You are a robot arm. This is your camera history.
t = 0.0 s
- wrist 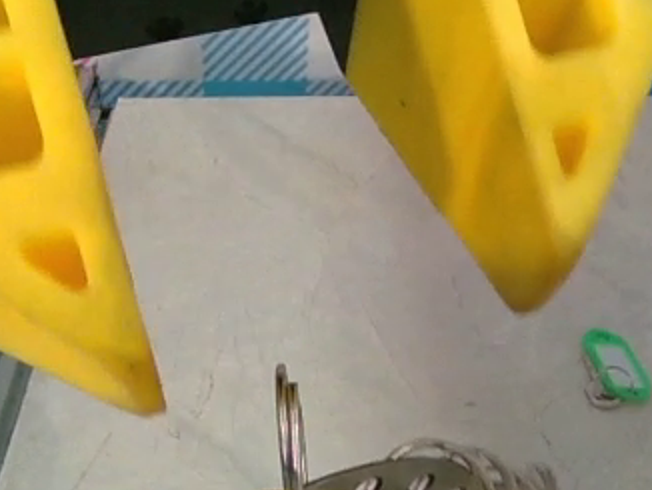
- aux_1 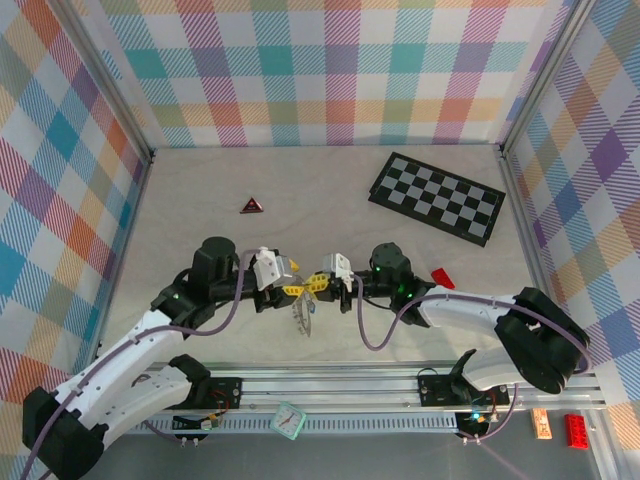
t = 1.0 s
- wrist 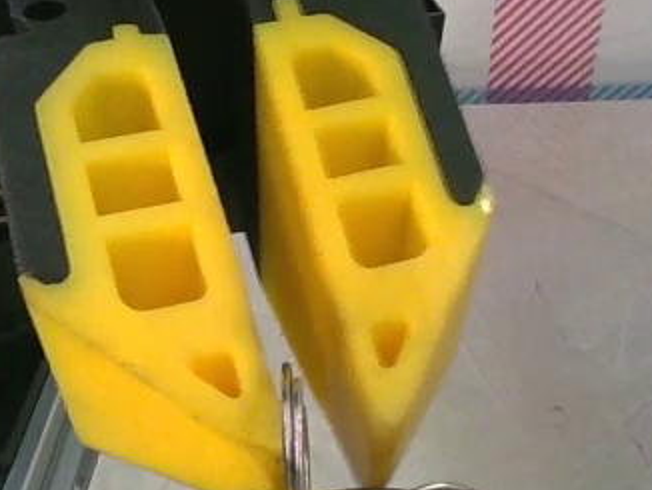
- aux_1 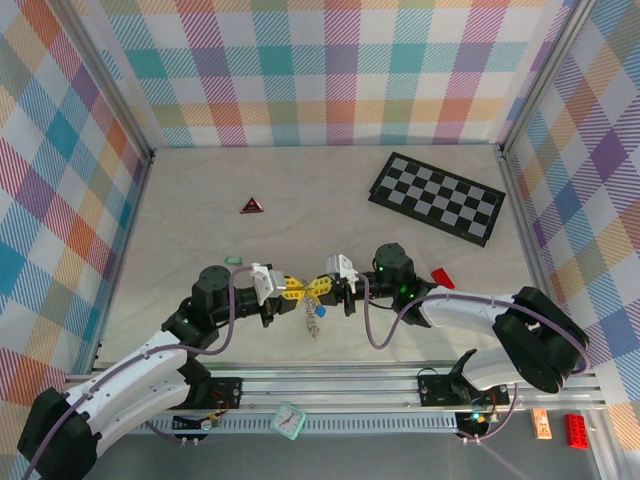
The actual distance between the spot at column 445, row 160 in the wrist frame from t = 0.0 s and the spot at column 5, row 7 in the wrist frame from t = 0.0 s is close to 2.2 inches.
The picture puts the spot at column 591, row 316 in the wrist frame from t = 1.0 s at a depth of 15.9 inches.
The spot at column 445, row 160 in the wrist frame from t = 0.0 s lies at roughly 4.1 inches from the camera.
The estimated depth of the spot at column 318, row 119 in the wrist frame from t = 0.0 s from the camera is 22.8 inches.
